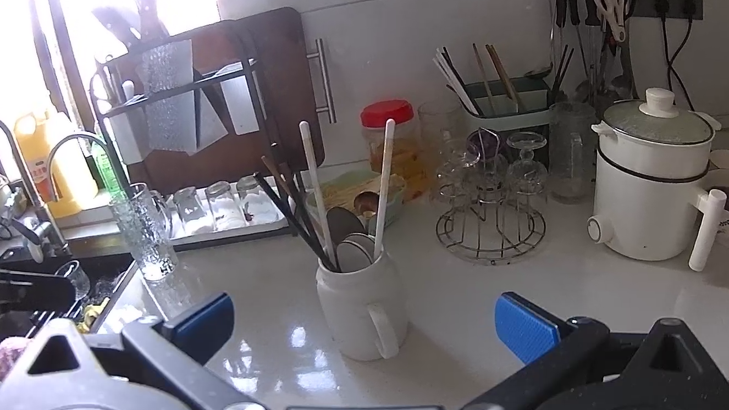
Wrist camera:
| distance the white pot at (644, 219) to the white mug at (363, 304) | 15 in |
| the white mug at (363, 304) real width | 3 in |
